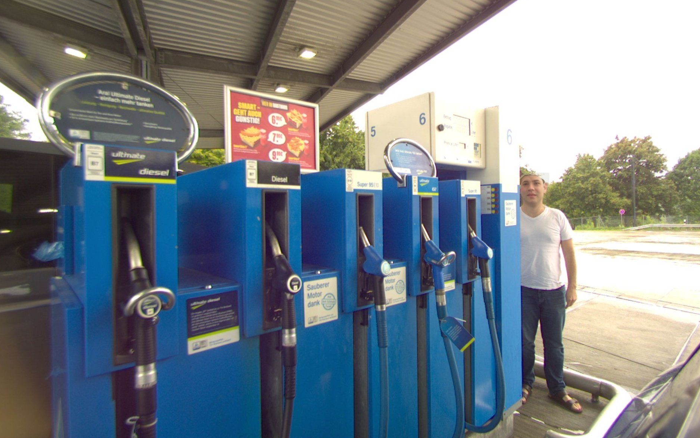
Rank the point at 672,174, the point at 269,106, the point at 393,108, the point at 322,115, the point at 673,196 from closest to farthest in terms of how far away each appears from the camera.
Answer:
1. the point at 269,106
2. the point at 322,115
3. the point at 393,108
4. the point at 673,196
5. the point at 672,174

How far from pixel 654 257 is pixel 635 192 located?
44.6m

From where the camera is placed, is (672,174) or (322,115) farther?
(672,174)

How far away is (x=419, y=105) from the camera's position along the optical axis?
75.6 inches

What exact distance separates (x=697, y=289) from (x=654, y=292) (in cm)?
107

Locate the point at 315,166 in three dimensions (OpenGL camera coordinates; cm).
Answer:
(-15, 22, -165)

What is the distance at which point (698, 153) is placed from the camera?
1937 inches

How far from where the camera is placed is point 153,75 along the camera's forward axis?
997 mm

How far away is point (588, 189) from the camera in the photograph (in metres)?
49.6

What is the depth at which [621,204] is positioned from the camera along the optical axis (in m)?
47.2

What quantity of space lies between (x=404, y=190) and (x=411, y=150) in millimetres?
200

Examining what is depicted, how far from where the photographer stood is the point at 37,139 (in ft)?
6.26

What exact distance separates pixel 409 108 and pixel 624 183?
59.9 metres

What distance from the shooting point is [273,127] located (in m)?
1.43

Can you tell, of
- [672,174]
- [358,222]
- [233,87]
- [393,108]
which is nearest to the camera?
[233,87]

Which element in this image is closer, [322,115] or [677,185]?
[322,115]

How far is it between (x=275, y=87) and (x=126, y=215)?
0.77 m

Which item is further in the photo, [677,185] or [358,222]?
[677,185]

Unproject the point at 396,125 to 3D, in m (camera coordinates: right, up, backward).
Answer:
(0.26, 0.50, -2.05)

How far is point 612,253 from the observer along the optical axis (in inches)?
584

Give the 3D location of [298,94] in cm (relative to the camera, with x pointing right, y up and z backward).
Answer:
(-21, 49, -153)

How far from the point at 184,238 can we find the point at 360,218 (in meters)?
1.11

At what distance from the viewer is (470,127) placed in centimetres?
185
